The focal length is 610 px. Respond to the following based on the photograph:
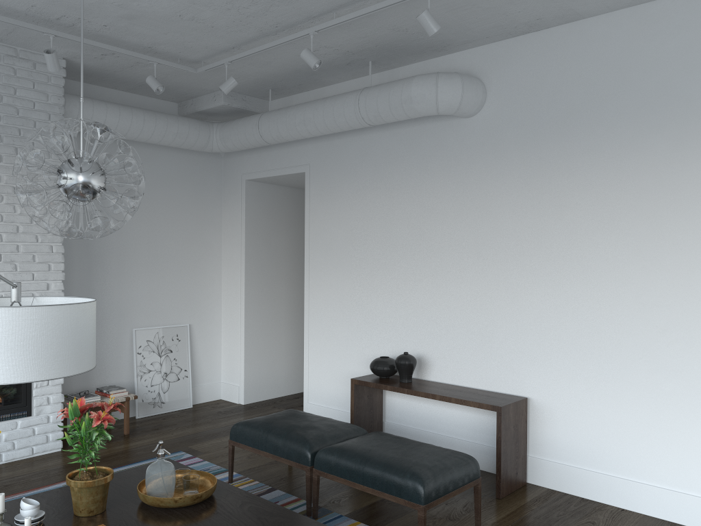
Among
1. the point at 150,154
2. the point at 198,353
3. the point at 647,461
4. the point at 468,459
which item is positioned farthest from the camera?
the point at 198,353

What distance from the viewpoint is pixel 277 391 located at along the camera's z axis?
695 cm

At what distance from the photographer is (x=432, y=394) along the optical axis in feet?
14.5

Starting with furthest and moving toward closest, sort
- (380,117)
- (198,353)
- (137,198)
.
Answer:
1. (198,353)
2. (380,117)
3. (137,198)

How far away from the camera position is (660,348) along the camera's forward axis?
3.77 meters

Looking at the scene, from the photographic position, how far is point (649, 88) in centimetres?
382

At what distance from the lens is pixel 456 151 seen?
4772 millimetres

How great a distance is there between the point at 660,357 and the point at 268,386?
14.0 ft

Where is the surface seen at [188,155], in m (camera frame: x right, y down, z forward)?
(-1.74, -1.16, 6.52)

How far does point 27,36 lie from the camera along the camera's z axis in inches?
177

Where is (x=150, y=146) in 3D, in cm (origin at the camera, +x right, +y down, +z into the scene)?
(-204, -119, 619)

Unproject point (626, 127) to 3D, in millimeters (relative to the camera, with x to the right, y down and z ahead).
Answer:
(1779, -871, 3910)

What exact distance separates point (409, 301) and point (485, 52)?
2.05 m

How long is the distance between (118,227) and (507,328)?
284 centimetres

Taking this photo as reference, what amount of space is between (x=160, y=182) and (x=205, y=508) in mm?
4137

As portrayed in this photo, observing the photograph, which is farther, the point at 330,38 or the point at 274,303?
the point at 274,303

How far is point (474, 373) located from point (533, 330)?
60 centimetres

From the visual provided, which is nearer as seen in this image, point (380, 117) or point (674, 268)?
point (674, 268)

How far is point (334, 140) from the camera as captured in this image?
5668mm

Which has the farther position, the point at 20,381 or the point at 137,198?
the point at 137,198

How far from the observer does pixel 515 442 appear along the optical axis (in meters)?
4.18

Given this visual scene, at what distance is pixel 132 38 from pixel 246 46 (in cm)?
84

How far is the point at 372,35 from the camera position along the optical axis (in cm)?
442
